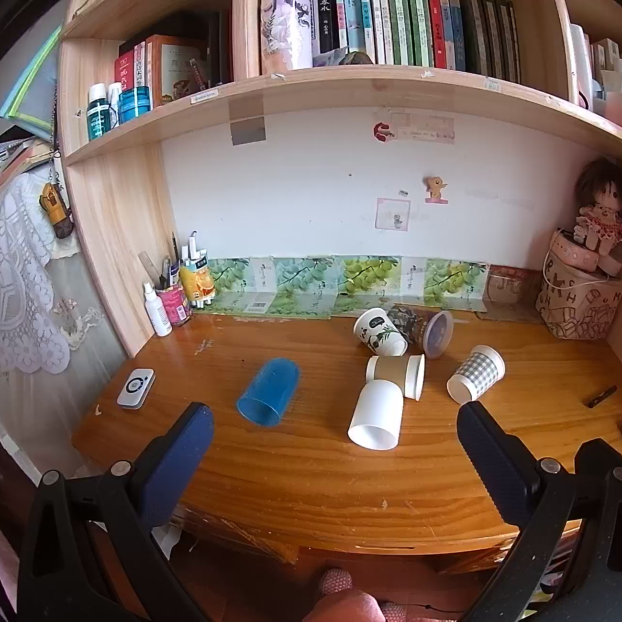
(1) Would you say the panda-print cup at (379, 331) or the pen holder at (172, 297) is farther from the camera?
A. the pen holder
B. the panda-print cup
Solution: A
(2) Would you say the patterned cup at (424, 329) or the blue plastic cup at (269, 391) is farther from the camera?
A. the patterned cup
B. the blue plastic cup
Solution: A
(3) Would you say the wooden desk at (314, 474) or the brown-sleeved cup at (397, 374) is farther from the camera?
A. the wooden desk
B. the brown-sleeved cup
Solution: B
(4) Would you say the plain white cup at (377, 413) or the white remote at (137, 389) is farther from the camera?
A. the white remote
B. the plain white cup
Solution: A
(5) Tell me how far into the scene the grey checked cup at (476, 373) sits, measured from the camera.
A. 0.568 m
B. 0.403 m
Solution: B
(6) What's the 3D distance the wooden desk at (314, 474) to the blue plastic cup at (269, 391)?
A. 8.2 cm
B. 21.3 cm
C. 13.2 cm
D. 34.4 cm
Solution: C
